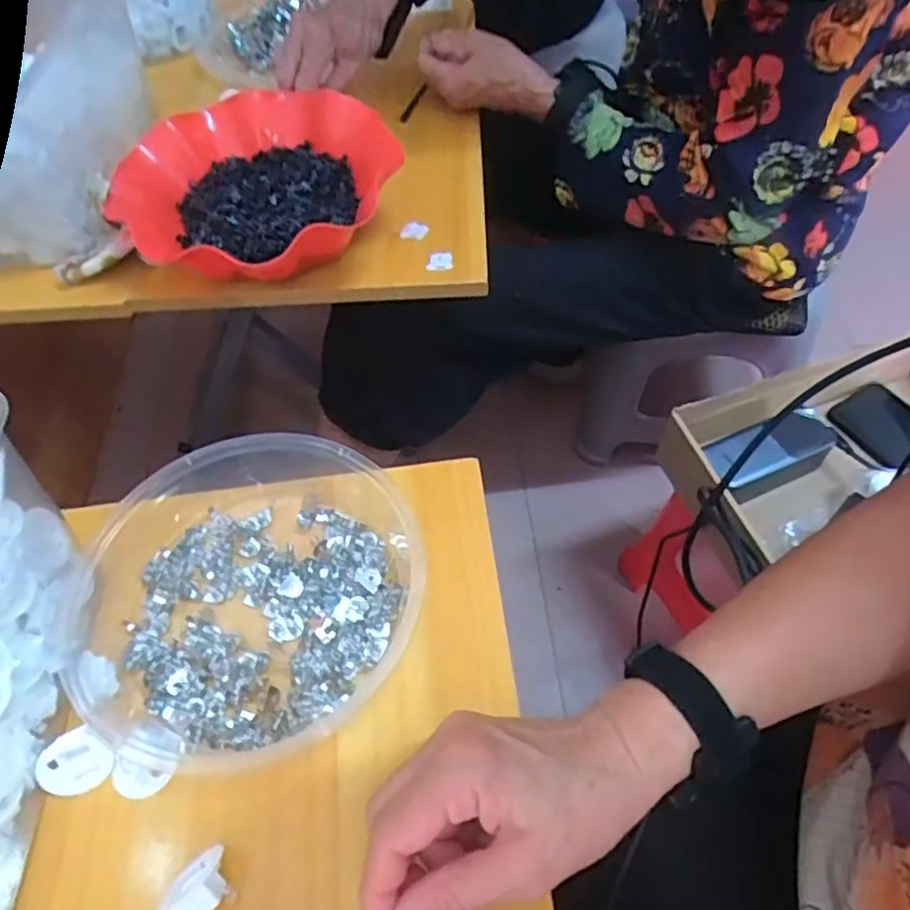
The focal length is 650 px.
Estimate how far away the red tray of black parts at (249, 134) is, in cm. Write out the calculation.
Opposite edges: (115, 168), (400, 168)
Real size ≈ 23.7 cm
Apparent size = 400 - 115 = 285 px
Distance from the camera = focal length · real size / apparent size = 650 · 23.7 / 285 = 54.1 cm
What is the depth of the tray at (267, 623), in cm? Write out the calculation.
Opposite edges: (79, 603), (422, 603)
Real size ≈ 19.2 cm
Apparent size = 422 - 79 = 343 px
Distance from the camera = focal length · real size / apparent size = 650 · 19.2 / 343 = 36.4 cm
